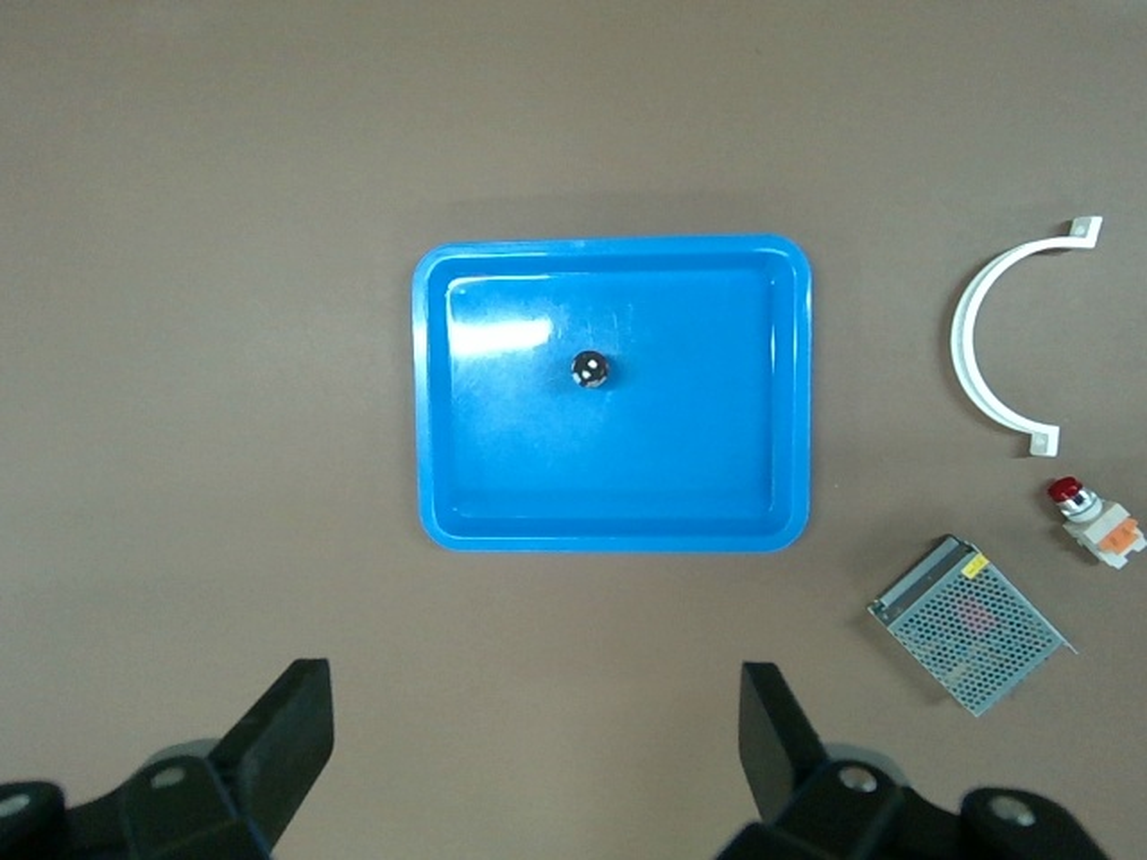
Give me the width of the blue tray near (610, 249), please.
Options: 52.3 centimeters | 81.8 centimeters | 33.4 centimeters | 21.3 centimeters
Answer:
33.4 centimeters
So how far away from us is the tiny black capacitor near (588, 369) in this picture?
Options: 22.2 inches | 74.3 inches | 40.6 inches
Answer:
22.2 inches
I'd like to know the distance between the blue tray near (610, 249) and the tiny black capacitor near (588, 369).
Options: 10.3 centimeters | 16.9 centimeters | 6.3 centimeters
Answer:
10.3 centimeters
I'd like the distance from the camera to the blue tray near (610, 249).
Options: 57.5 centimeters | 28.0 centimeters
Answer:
57.5 centimeters
